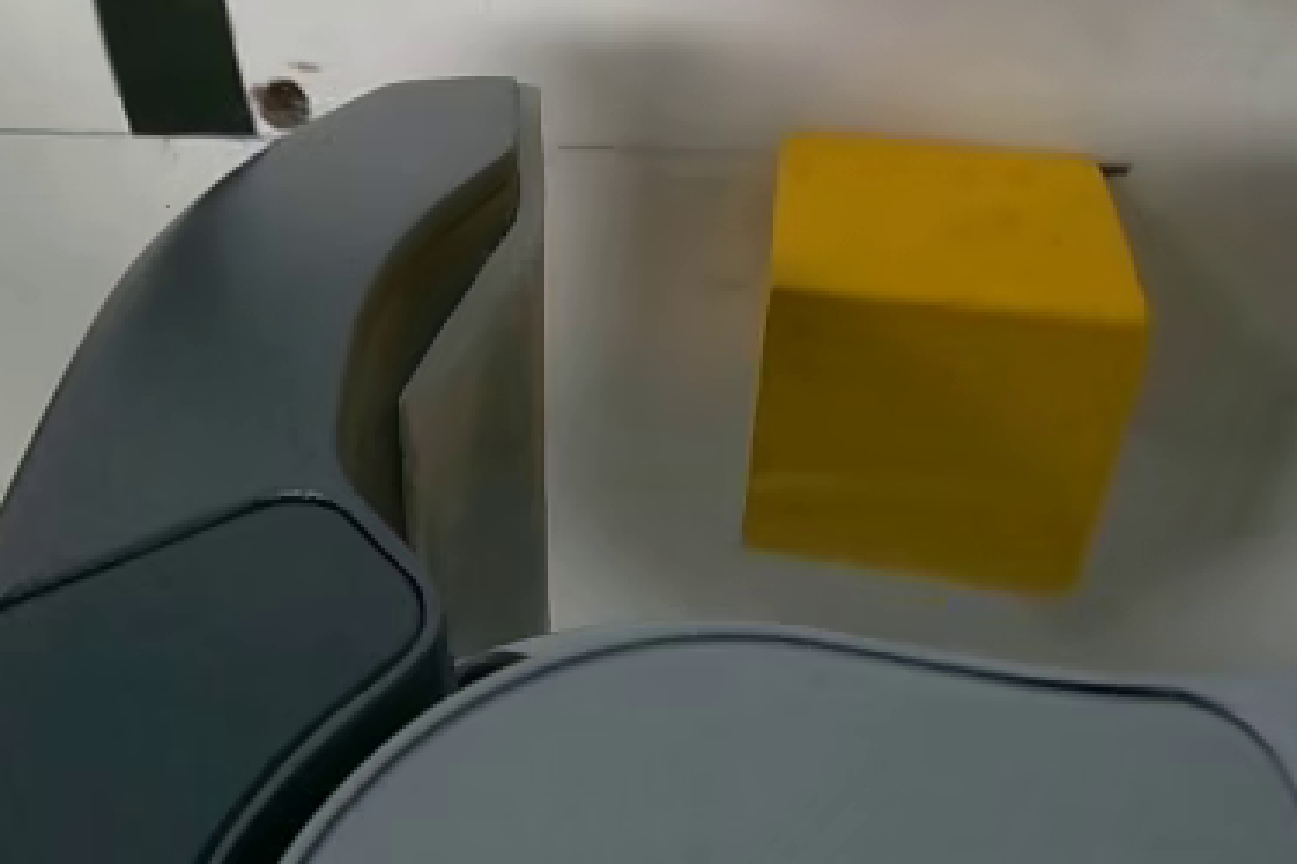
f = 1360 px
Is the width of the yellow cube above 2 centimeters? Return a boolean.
true
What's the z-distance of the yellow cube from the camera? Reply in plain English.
Roughly 13.9 centimeters from the viewpoint.
